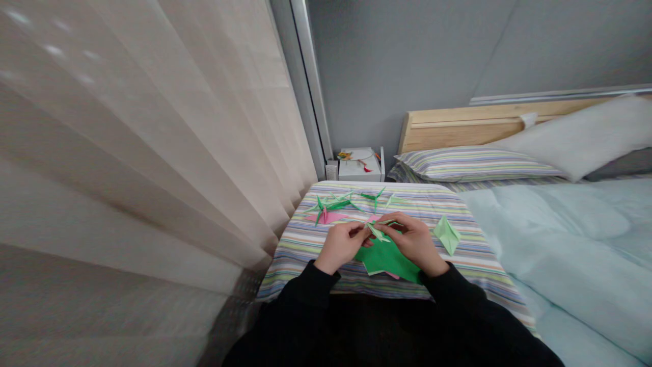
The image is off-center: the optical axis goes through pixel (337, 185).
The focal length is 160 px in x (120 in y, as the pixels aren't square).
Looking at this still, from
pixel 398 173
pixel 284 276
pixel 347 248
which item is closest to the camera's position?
pixel 347 248

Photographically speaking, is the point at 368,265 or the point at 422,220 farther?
the point at 422,220

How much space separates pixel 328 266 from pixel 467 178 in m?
0.921

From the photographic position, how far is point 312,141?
2.800 feet

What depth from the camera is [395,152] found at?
134.3 centimetres

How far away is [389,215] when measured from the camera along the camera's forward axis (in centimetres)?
30.7

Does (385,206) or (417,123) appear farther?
(417,123)

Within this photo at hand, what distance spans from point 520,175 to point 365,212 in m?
0.962

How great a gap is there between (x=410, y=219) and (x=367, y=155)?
894mm

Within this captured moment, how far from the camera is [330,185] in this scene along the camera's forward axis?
0.605 metres

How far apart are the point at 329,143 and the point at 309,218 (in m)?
0.710

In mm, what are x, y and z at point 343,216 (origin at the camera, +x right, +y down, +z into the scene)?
(16, 118, 469)

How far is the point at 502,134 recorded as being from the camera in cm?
107.0

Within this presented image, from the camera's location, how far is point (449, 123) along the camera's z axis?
105.7 cm

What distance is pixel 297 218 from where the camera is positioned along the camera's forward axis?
0.491 m

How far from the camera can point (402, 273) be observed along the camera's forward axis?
0.327 meters

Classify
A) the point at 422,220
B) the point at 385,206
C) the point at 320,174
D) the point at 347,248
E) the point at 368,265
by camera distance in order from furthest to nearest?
1. the point at 320,174
2. the point at 385,206
3. the point at 422,220
4. the point at 368,265
5. the point at 347,248

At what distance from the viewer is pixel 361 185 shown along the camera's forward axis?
2.014 ft

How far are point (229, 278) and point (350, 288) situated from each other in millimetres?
268

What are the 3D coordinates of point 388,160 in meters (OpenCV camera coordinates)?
(0.432, -0.283, 1.400)

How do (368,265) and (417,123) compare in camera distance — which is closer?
(368,265)

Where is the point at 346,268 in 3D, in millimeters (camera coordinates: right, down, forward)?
(18, 250, 366)

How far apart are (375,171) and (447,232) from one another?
57.4cm
